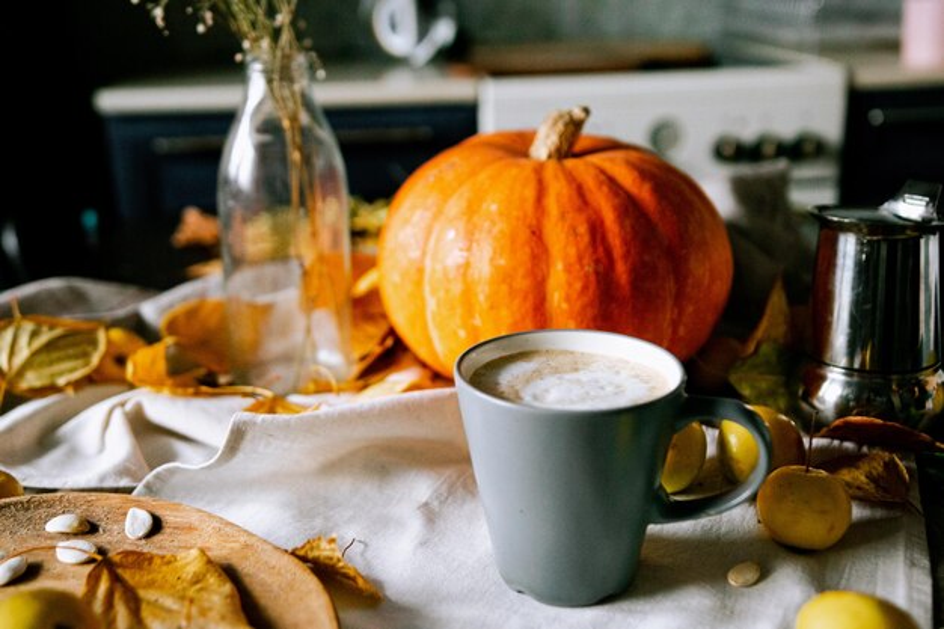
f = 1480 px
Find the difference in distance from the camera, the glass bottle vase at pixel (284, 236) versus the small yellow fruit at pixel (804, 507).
26.7 centimeters.
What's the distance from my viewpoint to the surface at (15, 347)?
The depth is 105.4 centimeters.
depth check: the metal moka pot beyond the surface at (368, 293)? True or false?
False
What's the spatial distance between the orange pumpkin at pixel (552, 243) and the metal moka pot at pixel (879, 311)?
approx 22.0 centimeters
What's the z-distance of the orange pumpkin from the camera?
Looks like 100.8 centimeters.
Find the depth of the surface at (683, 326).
Somewhere near 104.3 centimeters.
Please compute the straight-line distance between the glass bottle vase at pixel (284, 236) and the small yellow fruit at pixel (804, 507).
46.2 centimeters
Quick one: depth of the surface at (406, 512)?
Estimated at 91.5 centimeters.
